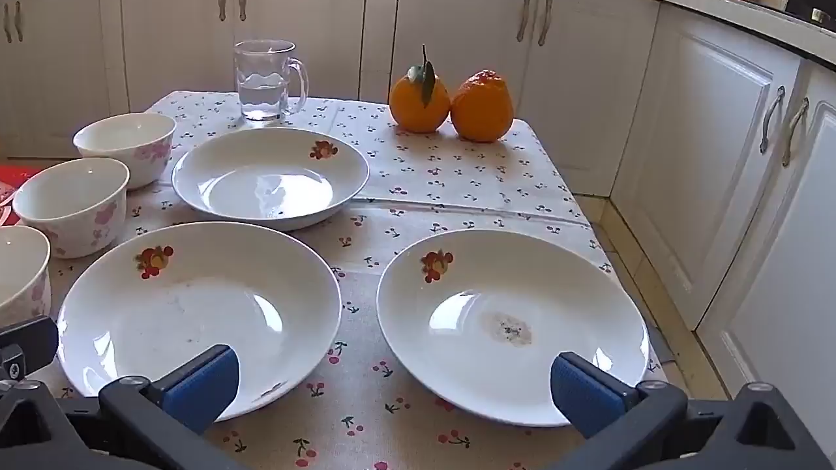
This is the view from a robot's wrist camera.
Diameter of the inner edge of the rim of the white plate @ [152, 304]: 16.5 cm
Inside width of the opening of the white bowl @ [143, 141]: 10.4 cm
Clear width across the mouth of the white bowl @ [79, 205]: 10.1 cm
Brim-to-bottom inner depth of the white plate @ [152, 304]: 2.7 cm
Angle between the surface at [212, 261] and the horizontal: 38 degrees
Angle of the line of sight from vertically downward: 57 degrees
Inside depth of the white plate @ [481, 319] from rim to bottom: 2.6 cm
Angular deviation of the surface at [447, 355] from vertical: 88 degrees
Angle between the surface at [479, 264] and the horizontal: 36 degrees
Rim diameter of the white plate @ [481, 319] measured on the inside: 16.5 cm
